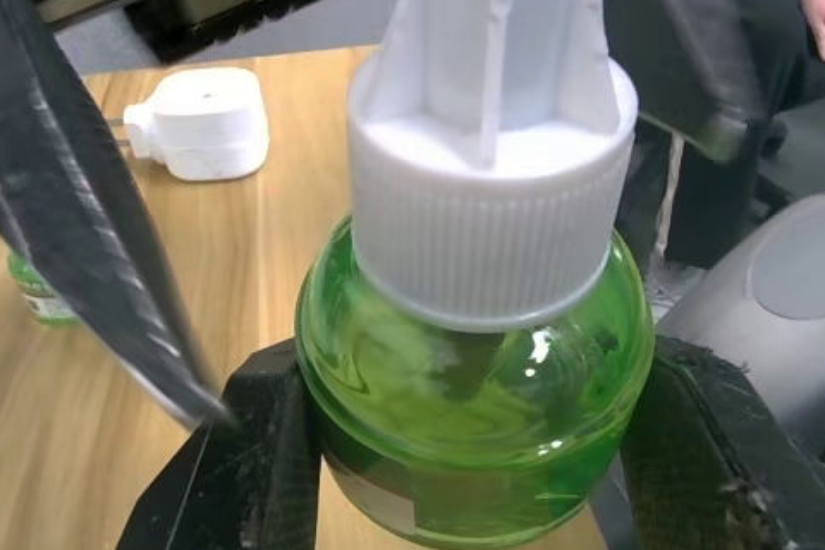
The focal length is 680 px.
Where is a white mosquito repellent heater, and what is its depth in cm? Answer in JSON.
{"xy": [198, 124], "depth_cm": 35.8}
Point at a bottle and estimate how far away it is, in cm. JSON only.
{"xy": [471, 384], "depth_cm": 6.7}
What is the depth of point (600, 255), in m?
0.064
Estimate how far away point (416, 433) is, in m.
0.070
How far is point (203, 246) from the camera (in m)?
0.322
